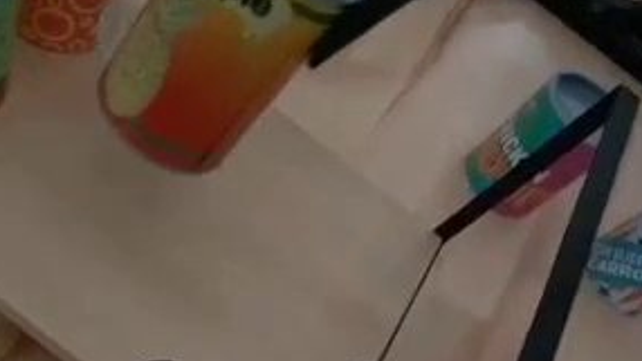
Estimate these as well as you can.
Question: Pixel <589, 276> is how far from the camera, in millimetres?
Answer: 554 millimetres

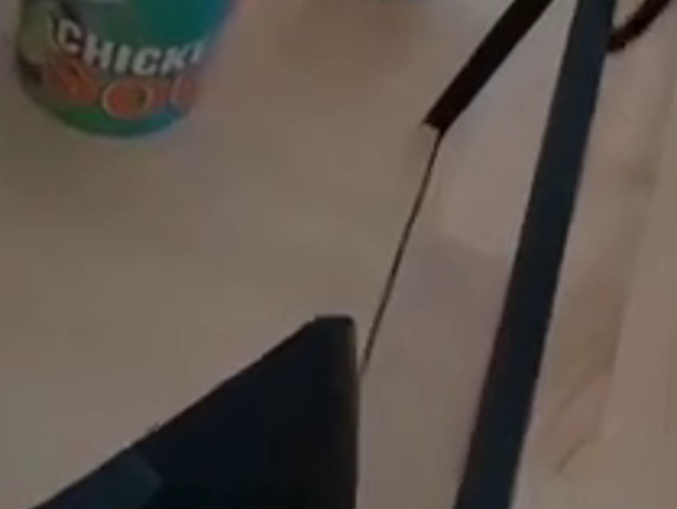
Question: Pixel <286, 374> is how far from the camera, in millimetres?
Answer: 92 millimetres

